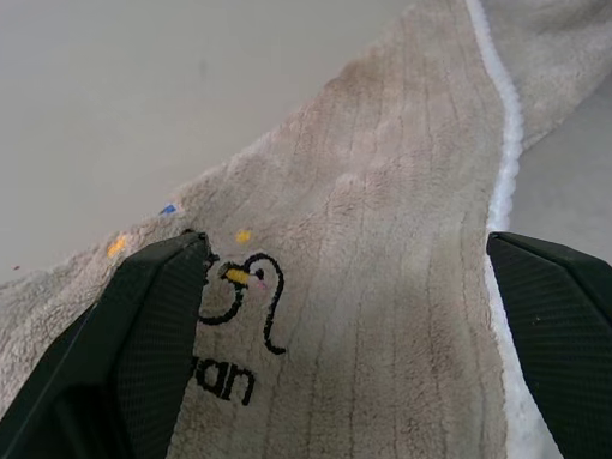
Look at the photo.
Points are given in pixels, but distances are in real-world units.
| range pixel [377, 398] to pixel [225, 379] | 39 millimeters |
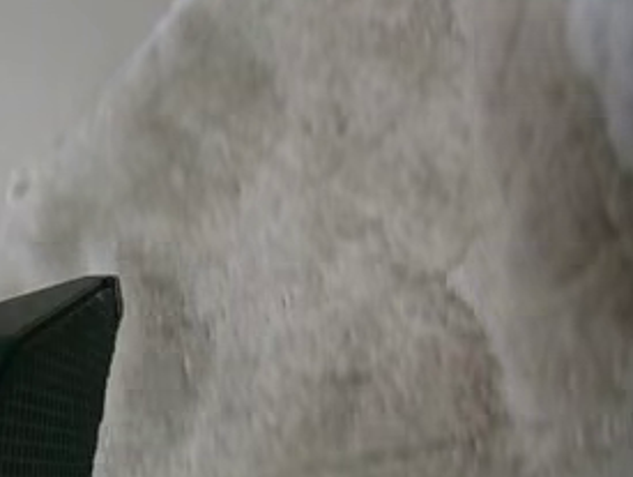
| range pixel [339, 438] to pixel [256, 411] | 21 millimeters |
